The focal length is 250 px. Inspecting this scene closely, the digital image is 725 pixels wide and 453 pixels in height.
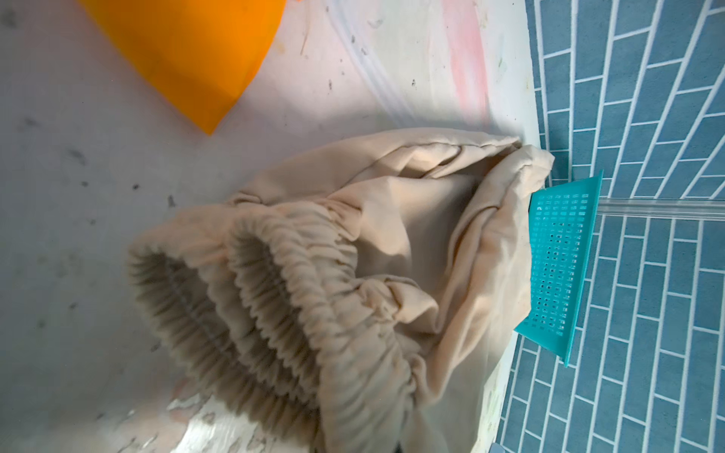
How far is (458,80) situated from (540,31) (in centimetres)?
30.7

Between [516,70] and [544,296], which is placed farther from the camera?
[544,296]

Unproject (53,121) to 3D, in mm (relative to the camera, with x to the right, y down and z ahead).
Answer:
(-75, -29, 64)

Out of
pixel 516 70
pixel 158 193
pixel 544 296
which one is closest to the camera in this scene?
pixel 158 193

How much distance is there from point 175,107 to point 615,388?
921 millimetres

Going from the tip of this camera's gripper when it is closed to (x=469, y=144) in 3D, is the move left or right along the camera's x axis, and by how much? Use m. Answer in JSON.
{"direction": "right", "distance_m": 0.092}

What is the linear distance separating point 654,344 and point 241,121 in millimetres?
912

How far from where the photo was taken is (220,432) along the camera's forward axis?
0.353 ft

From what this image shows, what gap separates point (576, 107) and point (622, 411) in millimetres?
639

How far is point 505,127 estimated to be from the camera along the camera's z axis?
0.359m

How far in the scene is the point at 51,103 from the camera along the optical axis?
0.207ft

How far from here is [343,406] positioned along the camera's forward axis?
0.064 m

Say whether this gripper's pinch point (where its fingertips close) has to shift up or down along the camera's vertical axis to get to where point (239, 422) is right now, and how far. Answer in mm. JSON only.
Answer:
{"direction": "down", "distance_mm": 24}

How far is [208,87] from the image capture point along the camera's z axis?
0.251ft

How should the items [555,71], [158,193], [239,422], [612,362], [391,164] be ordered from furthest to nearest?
[612,362] → [555,71] → [391,164] → [239,422] → [158,193]

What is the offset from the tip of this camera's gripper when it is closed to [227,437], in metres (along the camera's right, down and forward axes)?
(-0.054, 0.027, 0.016)

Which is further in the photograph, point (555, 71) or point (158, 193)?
point (555, 71)

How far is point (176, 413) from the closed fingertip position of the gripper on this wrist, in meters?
0.065

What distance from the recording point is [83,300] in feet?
0.235

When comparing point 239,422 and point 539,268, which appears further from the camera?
point 539,268

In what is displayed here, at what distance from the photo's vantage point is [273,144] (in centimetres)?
10.7

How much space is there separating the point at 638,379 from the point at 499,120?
685mm

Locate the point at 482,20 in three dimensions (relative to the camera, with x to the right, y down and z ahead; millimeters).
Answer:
(124, -202, 246)

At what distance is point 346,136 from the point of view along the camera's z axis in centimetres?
13.6

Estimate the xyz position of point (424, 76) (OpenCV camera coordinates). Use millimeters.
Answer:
(52, -114, 185)

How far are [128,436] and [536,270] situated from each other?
64.4 cm

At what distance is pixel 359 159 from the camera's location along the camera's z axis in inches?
5.10
